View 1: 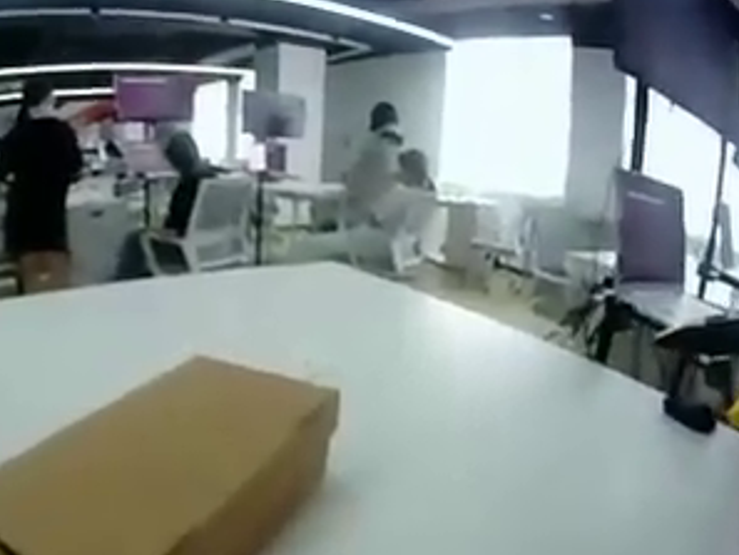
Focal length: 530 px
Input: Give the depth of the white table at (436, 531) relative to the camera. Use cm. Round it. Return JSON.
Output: {"result_cm": 42}
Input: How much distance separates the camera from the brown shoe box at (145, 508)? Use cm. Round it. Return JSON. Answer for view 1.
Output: {"result_cm": 27}
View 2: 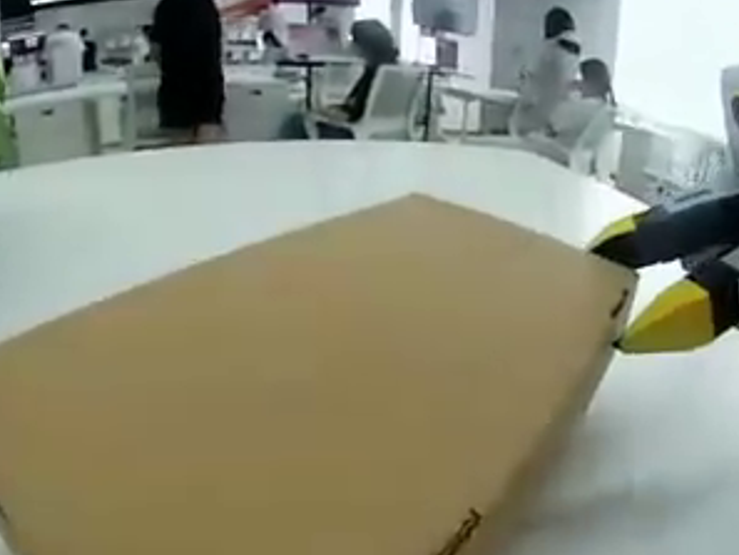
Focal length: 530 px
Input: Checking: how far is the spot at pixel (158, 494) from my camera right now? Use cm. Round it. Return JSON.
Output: {"result_cm": 10}
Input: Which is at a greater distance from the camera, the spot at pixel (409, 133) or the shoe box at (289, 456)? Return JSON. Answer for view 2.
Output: {"result": "spot at pixel (409, 133)"}
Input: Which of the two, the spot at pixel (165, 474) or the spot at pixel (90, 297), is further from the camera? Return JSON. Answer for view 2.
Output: {"result": "spot at pixel (90, 297)"}
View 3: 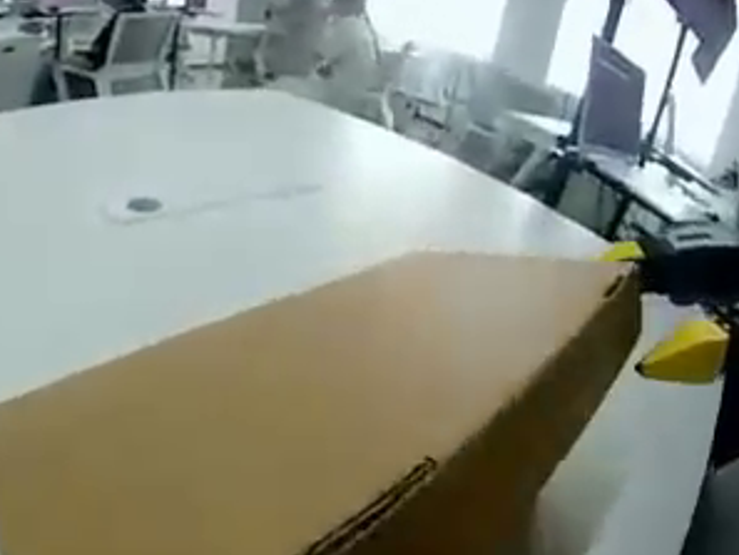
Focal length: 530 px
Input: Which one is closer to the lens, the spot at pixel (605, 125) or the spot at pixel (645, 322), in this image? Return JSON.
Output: {"result": "spot at pixel (645, 322)"}
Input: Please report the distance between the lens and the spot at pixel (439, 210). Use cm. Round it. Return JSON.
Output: {"result_cm": 75}
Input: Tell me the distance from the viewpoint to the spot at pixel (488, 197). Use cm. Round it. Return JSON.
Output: {"result_cm": 90}
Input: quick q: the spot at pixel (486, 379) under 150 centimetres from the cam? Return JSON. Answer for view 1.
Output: {"result": true}
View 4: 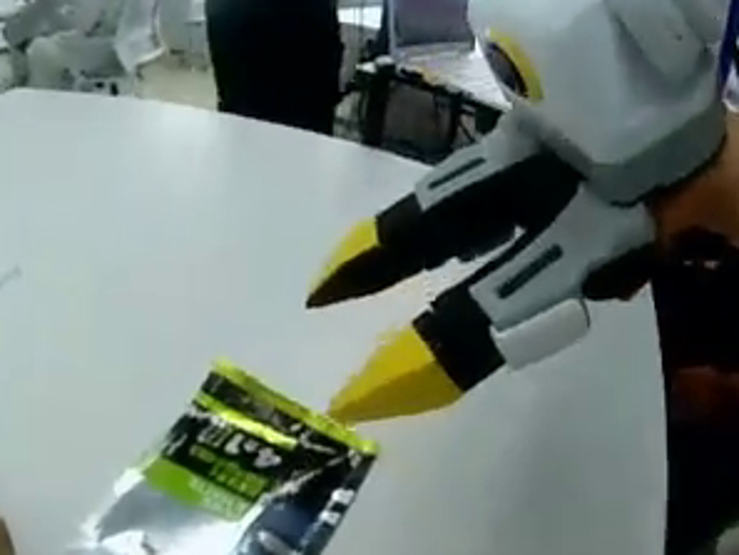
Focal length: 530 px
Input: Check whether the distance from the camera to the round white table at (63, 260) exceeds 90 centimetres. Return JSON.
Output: {"result": false}
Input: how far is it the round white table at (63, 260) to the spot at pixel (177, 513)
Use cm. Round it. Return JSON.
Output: {"result_cm": 28}
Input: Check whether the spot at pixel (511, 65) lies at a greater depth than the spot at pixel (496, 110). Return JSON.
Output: {"result": false}
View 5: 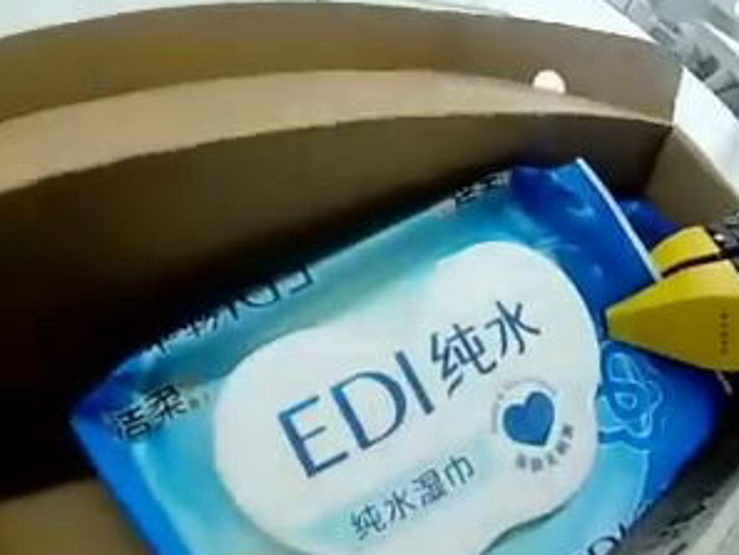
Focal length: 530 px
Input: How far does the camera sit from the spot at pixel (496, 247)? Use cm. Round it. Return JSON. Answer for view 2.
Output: {"result_cm": 26}
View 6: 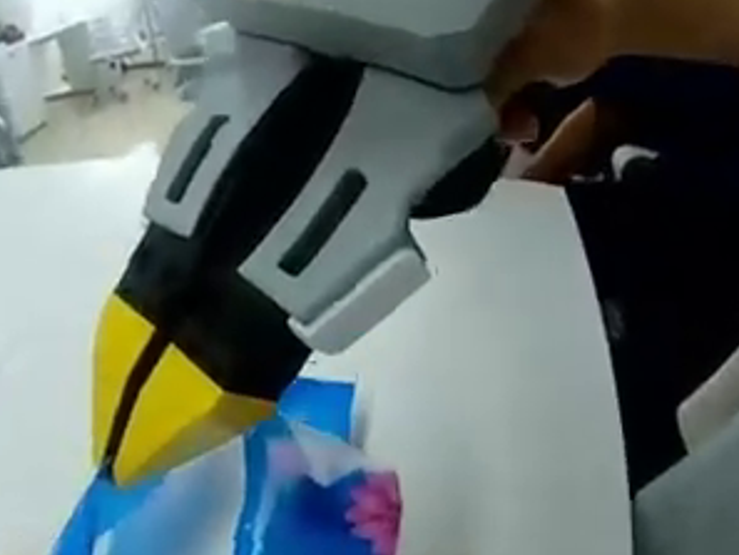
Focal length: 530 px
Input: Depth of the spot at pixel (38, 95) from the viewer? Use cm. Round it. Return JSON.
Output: {"result_cm": 355}
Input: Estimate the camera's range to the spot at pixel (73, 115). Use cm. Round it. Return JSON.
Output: {"result_cm": 371}
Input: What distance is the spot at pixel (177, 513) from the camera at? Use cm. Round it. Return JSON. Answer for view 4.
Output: {"result_cm": 25}
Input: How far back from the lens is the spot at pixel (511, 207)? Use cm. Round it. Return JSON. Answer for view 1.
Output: {"result_cm": 507}
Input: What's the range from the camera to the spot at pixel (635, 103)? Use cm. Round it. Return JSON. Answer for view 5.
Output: {"result_cm": 22}
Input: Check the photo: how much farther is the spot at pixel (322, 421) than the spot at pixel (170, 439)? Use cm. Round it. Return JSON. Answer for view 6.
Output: {"result_cm": 23}
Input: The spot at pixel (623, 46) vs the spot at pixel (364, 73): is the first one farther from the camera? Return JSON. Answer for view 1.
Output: {"result": false}
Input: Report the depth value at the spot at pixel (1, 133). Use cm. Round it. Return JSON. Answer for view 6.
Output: {"result_cm": 255}
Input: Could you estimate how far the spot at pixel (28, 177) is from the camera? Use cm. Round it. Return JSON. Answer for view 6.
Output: {"result_cm": 79}
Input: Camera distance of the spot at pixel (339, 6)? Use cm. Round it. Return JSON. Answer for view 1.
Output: {"result_cm": 482}
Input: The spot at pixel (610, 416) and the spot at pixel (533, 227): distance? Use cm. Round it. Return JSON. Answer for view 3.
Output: {"result_cm": 44}
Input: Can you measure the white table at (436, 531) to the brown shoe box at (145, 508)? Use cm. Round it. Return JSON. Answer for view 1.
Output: {"result_cm": 26}
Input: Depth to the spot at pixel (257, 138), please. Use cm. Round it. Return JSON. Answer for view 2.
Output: {"result_cm": 295}
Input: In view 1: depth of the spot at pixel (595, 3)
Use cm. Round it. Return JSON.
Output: {"result_cm": 395}
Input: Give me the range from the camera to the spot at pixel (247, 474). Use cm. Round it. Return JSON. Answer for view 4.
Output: {"result_cm": 28}
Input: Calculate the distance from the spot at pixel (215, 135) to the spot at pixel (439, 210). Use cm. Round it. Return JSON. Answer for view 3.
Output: {"result_cm": 39}
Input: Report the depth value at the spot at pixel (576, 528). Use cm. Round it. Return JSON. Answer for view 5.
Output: {"result_cm": 12}
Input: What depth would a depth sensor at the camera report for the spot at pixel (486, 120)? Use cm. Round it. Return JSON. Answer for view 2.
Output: {"result_cm": 419}
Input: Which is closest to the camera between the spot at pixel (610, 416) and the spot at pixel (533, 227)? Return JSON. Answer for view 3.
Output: {"result": "spot at pixel (610, 416)"}
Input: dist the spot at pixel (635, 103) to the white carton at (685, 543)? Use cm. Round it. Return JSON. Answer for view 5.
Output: {"result_cm": 19}
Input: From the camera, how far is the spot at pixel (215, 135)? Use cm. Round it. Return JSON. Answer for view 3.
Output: {"result_cm": 84}
